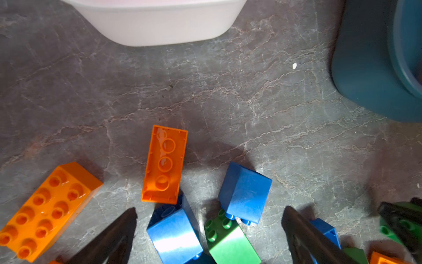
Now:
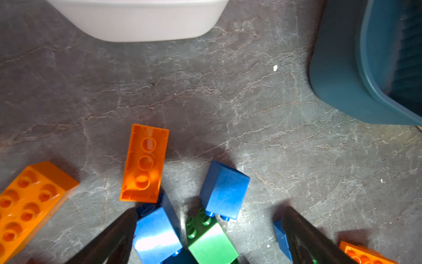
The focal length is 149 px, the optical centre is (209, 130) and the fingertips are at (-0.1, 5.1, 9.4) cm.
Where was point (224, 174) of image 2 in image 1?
[245, 175]
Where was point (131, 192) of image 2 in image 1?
[151, 193]
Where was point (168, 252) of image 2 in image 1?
[188, 255]
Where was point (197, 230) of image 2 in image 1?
[217, 234]
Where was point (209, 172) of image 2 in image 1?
[227, 173]
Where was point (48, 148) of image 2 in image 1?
[75, 150]
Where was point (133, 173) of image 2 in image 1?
[153, 174]
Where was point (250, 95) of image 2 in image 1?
[268, 94]
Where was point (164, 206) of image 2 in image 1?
[184, 208]
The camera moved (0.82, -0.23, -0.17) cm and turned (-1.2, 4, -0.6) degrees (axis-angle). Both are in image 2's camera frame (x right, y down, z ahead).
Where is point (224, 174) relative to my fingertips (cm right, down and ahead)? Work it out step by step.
Same point in image 1: (245, 175)
Lens distortion: small
Corrected for the turn = (245, 175) rotated by (1.2, -4, 0.6) degrees = (234, 171)
Shift in x = 234 - 224 = 10 px
Pixels from centre = 234 - 209 = 25 px
Depth = (focal length · move right - pixels from centre · move ahead) / shift = (149 · 0.82 - 25 · (-0.17)) / 10 = (122.18 - (-4.25)) / 10 = 126.43 / 10 = 12.6 cm
Right of the camera ≈ 1.3 cm
Down from the camera ≈ 3.4 cm
From the fingertips = (right, down, depth) - fingertips = (1.3, 3.4, 12.6) - (-0.1, 5.1, 9.4) = (1.4, -1.7, 3.2) cm
Would closing now pinch that exact spot? no
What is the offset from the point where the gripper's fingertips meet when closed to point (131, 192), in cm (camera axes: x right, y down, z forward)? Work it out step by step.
Same point in image 1: (151, 193)
Lens distortion: small
Corrected for the turn = (151, 193) rotated by (1.2, -4, 0.6) degrees = (139, 191)
Shift in x = 139 - 131 = 8 px, too small to triangulate
Estimated depth ≈ 13.4 cm
Right of the camera ≈ -7.0 cm
Down from the camera ≈ 5.2 cm
From the fingertips = (right, down, depth) - fingertips = (-7.0, 5.2, 13.4) - (-0.1, 5.1, 9.4) = (-6.9, 0.1, 4.0) cm
Would closing now pinch that exact spot? no
